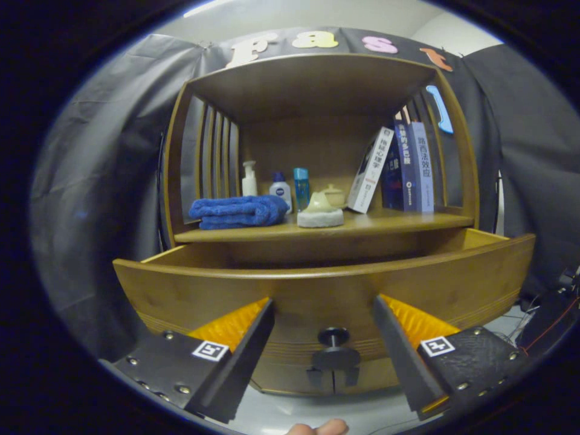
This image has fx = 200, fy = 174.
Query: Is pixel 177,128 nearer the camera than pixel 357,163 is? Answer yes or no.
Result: yes
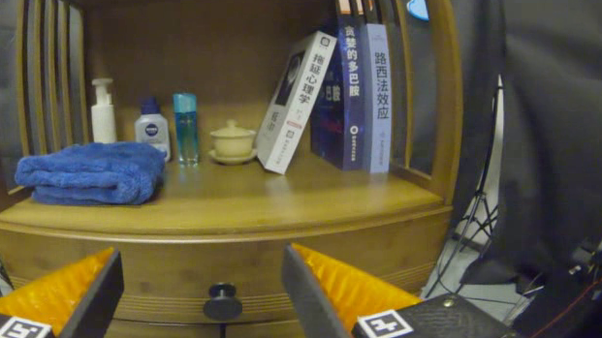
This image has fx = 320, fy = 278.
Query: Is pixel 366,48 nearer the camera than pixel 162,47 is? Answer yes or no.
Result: yes
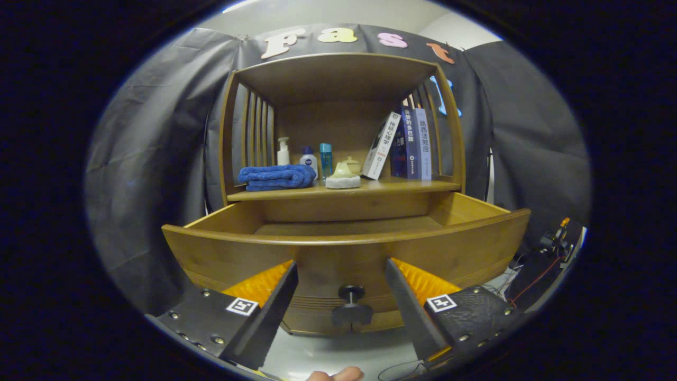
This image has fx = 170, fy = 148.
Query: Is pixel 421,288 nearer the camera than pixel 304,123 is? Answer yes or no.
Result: yes
